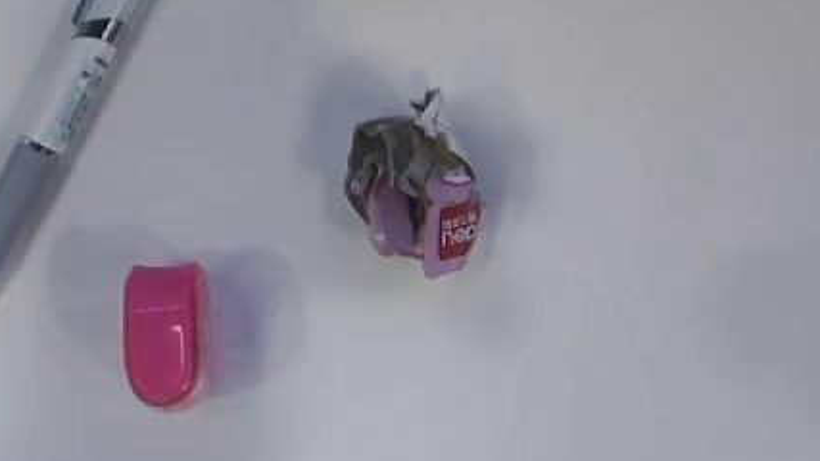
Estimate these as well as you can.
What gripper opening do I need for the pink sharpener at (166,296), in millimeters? Best guess: 20 mm.
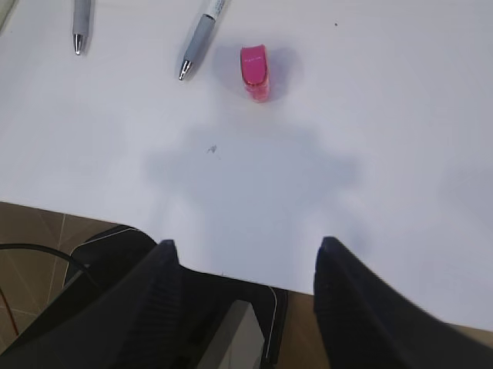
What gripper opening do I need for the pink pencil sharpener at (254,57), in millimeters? Best guess: 19 mm.
